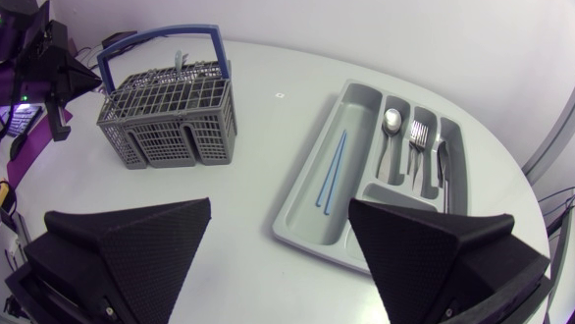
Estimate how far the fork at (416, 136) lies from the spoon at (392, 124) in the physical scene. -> 6.0cm.
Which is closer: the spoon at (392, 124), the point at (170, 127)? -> The point at (170, 127).
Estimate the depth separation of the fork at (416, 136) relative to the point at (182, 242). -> 33.0cm.
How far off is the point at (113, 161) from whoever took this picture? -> 35.0cm.
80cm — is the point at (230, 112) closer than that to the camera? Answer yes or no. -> Yes.
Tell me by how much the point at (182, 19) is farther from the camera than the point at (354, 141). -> 29.4cm.
